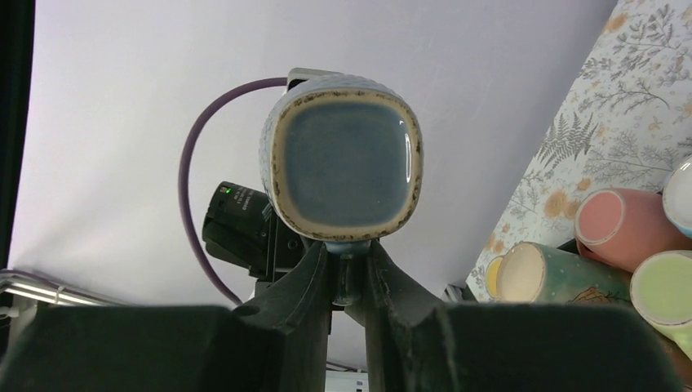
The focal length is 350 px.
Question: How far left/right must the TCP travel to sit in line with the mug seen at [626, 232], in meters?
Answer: right 0.245 m

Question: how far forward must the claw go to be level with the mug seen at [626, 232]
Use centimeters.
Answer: 9.4 cm

